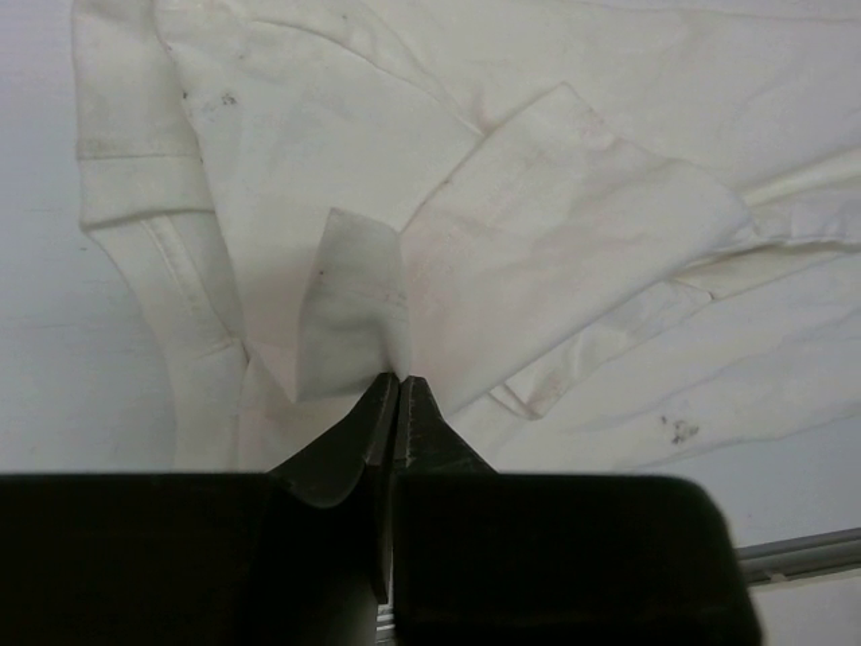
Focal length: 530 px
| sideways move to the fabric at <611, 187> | 3.4 inches right |
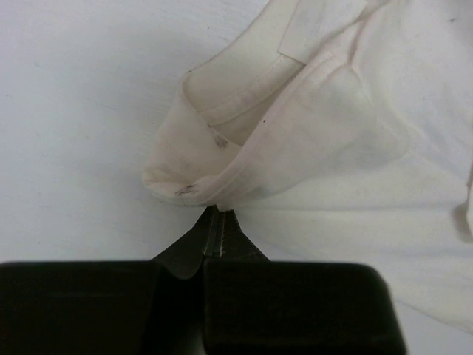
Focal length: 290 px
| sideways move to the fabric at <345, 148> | 2.3 inches right |
